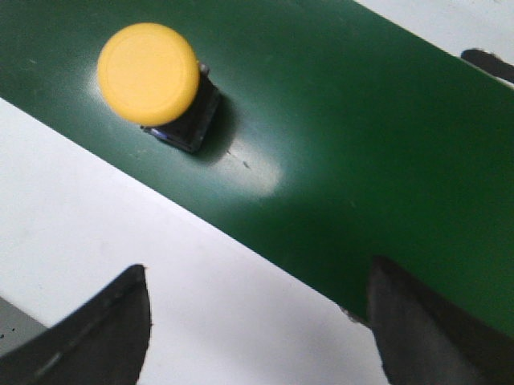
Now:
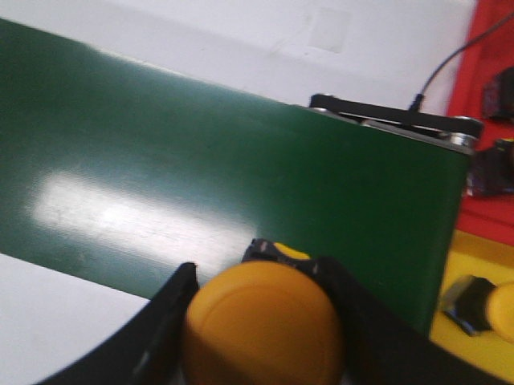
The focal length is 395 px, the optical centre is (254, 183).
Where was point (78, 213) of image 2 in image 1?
hidden
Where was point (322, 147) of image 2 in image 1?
[479, 121]
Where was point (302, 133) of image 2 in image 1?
[460, 98]
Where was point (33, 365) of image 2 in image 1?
[93, 269]
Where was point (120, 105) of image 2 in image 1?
[252, 14]
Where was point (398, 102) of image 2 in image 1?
out of view
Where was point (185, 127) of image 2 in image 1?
[321, 58]
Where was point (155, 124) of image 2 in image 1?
[287, 47]
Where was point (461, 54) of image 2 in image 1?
out of view
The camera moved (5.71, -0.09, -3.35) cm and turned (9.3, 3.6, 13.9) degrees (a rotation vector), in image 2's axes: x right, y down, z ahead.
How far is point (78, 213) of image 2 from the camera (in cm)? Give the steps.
Same point in image 1: hidden, so can't triangulate
Estimated depth ≈ 25.7 cm
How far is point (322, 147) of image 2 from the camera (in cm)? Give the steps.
Same point in image 1: (479, 121)
Lens distortion: small
With the camera's turn undone = (479, 121) rotated by (-9.3, -3.6, -13.9) degrees = (430, 140)
Shift in x = 430 - 322 = 108 px
Pixels from centre = 430 - 254 = 176 px
Depth = (focal length * move right - pixels from centre * move ahead) / shift = (395 * 5.71 - 176 * (-3.35)) / 108 = (2255.45 - (-589.6)) / 108 = 2845.05 / 108 = 26.3 cm
